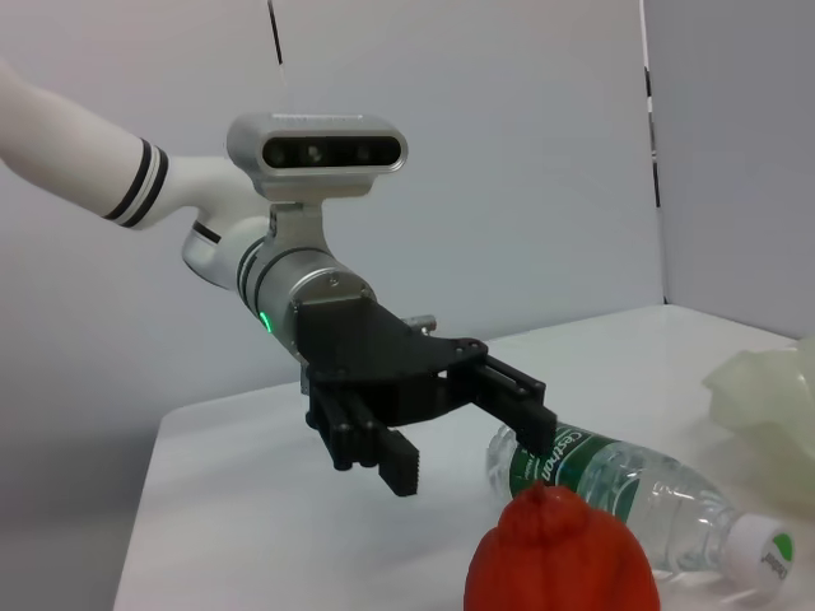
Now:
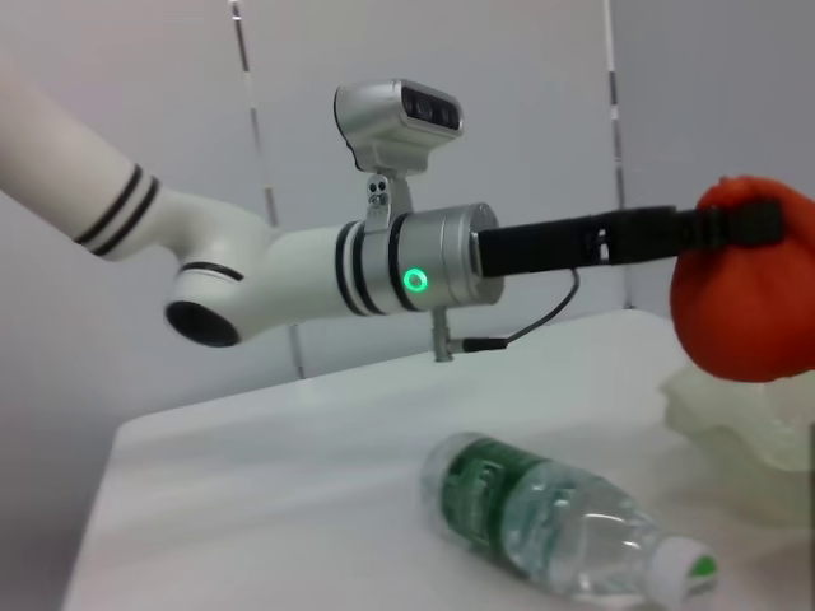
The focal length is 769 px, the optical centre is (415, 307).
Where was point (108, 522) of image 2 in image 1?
[152, 507]
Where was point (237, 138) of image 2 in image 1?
hidden
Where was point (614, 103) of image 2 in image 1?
[649, 96]
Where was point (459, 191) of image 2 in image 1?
[496, 185]
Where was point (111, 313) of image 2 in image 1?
[153, 304]
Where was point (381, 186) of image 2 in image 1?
moved
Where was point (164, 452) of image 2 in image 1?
[205, 440]
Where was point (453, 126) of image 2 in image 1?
moved
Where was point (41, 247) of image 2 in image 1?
[86, 238]
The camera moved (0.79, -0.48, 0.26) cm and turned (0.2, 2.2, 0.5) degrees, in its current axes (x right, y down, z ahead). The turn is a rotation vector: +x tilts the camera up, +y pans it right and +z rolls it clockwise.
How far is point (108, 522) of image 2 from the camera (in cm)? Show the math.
In image 1: (152, 507)
Lens distortion: small
Corrected for the turn = (152, 507) rotated by (-0.2, -2.2, -0.5) degrees = (120, 515)
Shift in x = 120 - 108 = 12 px
Pixels from centre = 120 - 415 = -295 px
Depth = (focal length * move right - pixels from centre * move ahead) / shift = (769 * 0.79 - (-295) * 0.26) / 12 = (607.51 - (-76.7)) / 12 = 684.21 / 12 = 57.0 cm
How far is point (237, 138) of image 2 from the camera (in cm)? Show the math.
In image 1: hidden, so can't triangulate
Depth by eye ≈ 82.4 cm
